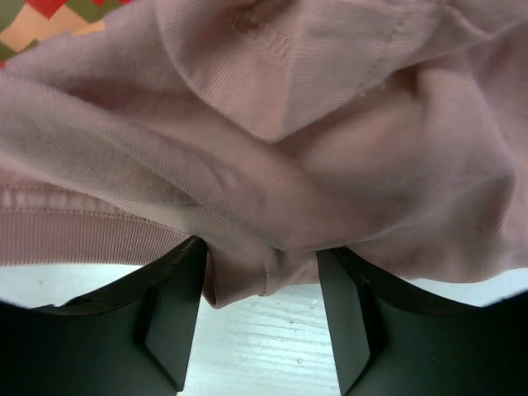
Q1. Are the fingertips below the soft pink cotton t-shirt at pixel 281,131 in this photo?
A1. yes

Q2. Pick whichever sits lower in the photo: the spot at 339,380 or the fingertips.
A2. the spot at 339,380

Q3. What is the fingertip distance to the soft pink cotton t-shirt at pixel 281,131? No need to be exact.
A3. 3 inches

